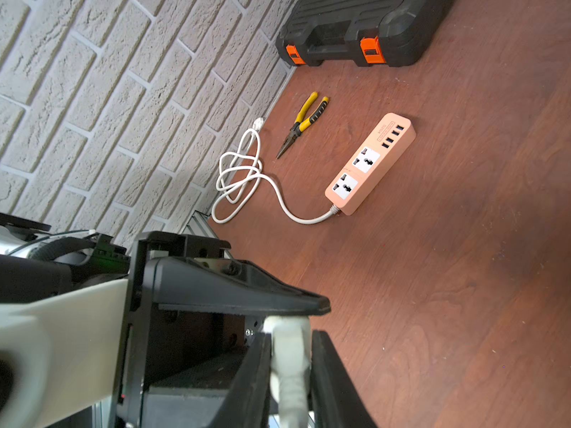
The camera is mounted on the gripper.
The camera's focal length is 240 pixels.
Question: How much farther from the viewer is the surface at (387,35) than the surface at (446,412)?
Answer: The depth of the surface at (387,35) exceeds that of the surface at (446,412) by 13.2 centimetres.

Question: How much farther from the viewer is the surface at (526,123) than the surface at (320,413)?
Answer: The depth of the surface at (526,123) exceeds that of the surface at (320,413) by 21.1 centimetres.

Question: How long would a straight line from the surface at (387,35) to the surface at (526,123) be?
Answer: In the real scene, the surface at (387,35) and the surface at (526,123) are separated by 23.1 centimetres, point to point.

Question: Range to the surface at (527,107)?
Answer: From the look of it, the surface at (527,107) is 28.3 centimetres from the camera.

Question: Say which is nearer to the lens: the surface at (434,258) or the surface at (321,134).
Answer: Between the surface at (321,134) and the surface at (434,258), the nearer to the camera turns out to be the surface at (434,258).

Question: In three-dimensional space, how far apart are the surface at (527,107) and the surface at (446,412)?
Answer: A straight line from the surface at (527,107) to the surface at (446,412) would be 34.4 centimetres long.

